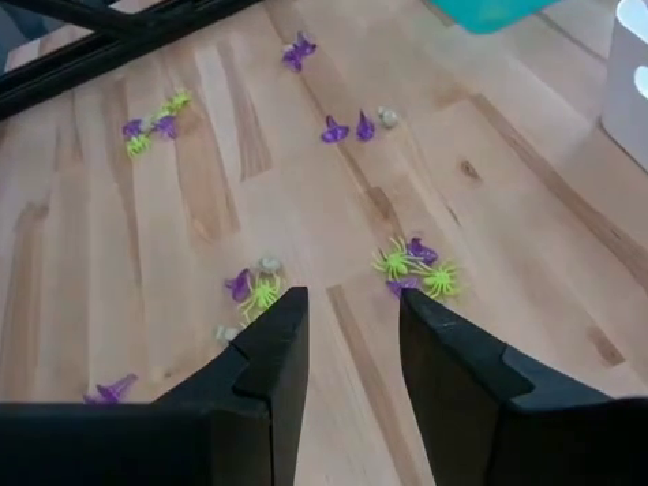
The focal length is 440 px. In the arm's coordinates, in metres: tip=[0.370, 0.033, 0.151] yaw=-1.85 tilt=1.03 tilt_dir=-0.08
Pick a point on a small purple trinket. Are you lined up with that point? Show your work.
Small purple trinket: at (337, 131)
Going straight down, the gripper lands at: (433, 446)
Gap right in the picture: about -0.044 m
Gap up in the picture: about 0.247 m
Picture right, in the arm's axes = (cos(yaw), sin(yaw)) = (cos(-1.85), sin(-1.85)) = (-0.276, -0.961)
Picture up, in the arm's axes = (-sin(yaw), cos(yaw)) = (0.961, -0.276)
Move = gap right * picture right + gap up * picture up = -0.044 * (-0.276, -0.961) + 0.247 * (0.961, -0.276) = (0.250, -0.026) m
New position = tip + move = (0.370, 0.033) + (0.250, -0.026) = (0.620, 0.007) m
Distance to move = sqrt(0.250^2 + (-0.026)^2) = 0.251 m
Lined up (within 0.02 m)? 0.251 >= 0.02, so no
